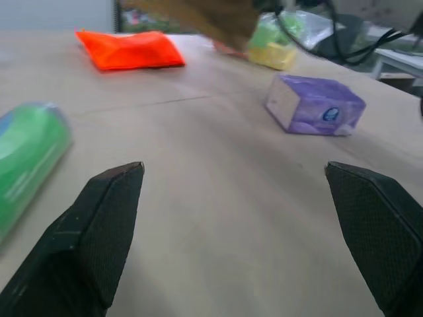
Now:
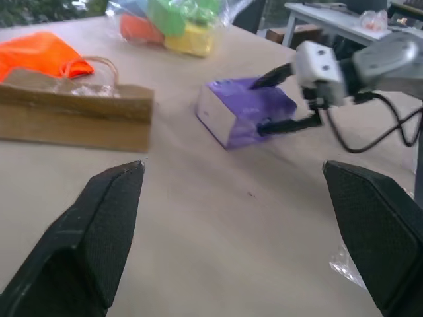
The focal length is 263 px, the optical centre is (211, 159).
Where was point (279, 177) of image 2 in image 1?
[333, 161]
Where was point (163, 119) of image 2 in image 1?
[235, 104]
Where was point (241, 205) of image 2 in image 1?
[291, 171]
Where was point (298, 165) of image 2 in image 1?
[355, 157]
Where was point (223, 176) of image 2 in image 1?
[279, 149]
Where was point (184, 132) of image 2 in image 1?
[251, 115]
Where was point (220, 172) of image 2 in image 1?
[277, 146]
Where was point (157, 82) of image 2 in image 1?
[235, 80]
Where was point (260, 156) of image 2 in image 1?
[318, 144]
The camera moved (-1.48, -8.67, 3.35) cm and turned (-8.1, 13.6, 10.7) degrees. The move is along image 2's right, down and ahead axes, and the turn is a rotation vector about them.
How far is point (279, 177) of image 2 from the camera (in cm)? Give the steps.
Match in image 1: (333, 161)
Lens distortion: small
Without the rotation = (333, 161) rotated by (8.1, -13.6, -10.7) degrees = (260, 109)
Disparity in y = 109 - 177 = -68 px
Pixels from centre = 109 - 159 = -50 px
Depth = (focal length * move down - pixels from centre * move ahead) / disparity = (263 * (-8.67) - (-50) * 3.35) / (-68) = (-2280.21 - (-167.5)) / (-68) = -2112.71 / (-68) = 31.1 cm
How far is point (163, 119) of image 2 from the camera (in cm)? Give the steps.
Match in image 1: (235, 104)
Lens distortion: small
Without the rotation = (235, 104) rotated by (8.1, -13.6, -10.7) degrees = (157, 65)
Disparity in y = 65 - 119 = -54 px
Pixels from centre = 65 - 159 = -94 px
Depth = (focal length * move down - pixels from centre * move ahead) / disparity = (263 * (-8.67) - (-94) * 3.35) / (-54) = (-2280.21 - (-314.9)) / (-54) = -1965.31 / (-54) = 36.4 cm
